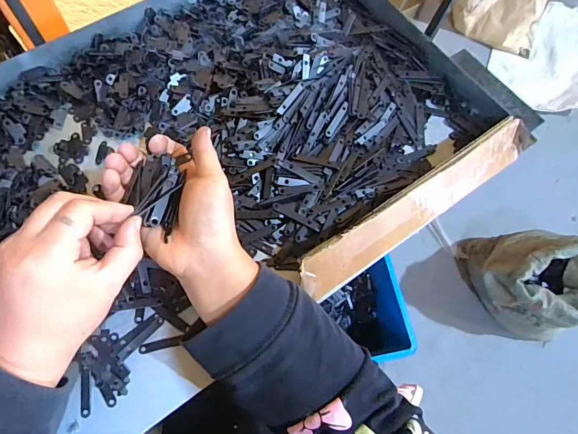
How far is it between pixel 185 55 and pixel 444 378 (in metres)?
1.16

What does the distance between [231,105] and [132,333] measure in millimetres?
257

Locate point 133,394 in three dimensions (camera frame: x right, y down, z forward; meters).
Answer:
(-0.140, 0.158, 0.326)

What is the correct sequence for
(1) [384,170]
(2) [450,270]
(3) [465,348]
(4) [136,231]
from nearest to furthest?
(4) [136,231], (1) [384,170], (3) [465,348], (2) [450,270]

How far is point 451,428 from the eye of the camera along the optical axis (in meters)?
1.17

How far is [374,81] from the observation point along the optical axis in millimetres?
470

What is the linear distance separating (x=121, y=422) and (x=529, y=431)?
1.22m

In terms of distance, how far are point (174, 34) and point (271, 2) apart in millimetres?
132

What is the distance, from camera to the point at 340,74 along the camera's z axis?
1.489 ft

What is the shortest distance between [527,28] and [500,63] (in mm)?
146

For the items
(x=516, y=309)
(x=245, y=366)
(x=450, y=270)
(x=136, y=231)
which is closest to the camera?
(x=136, y=231)

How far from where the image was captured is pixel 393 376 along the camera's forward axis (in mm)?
1251

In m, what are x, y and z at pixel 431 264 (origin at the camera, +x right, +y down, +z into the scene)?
(0.473, 0.161, 1.319)

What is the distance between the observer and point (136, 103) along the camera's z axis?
0.42 metres

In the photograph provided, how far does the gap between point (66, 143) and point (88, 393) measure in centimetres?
25.8

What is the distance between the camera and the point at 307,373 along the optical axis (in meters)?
0.30

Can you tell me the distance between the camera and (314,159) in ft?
1.37

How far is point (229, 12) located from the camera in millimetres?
483

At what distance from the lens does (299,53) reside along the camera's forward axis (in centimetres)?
45.1

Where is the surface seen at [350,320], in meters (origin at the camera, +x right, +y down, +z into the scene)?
(0.176, 0.304, 1.125)

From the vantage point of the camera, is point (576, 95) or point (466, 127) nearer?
point (466, 127)

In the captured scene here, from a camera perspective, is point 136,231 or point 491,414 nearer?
point 136,231

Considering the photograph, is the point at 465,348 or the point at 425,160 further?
the point at 465,348
